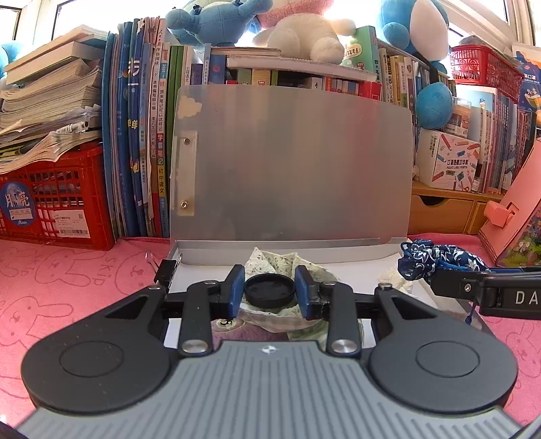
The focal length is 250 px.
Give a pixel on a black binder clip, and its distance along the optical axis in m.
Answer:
(166, 270), 0.218 m

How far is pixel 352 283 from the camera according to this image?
0.267m

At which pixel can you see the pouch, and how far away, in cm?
(436, 260), 14.9 cm

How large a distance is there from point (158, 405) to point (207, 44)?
13.35 inches

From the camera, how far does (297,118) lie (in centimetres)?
29.2

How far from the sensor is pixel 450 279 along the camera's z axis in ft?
0.445

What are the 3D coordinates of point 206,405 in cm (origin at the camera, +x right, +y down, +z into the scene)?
(-1.3, 4.0, 3.9)

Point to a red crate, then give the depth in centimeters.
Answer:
(54, 199), 25.6 centimeters

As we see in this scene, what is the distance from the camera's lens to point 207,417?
36 millimetres

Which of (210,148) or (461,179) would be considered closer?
(210,148)

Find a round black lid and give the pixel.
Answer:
[269, 289]

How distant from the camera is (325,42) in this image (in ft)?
0.952

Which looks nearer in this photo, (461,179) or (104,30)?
(104,30)

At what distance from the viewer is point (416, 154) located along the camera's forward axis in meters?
0.395

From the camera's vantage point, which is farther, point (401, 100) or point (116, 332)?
point (401, 100)

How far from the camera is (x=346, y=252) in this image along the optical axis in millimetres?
300

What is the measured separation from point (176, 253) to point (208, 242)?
1.50 inches

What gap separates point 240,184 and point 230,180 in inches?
0.51

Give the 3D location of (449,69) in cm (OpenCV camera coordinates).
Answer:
(43.0, -34.3, 41.7)

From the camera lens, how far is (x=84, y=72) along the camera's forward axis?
0.208m

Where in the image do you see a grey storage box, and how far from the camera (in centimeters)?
[210,252], 27.6 centimeters

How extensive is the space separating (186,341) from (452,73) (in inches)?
26.92
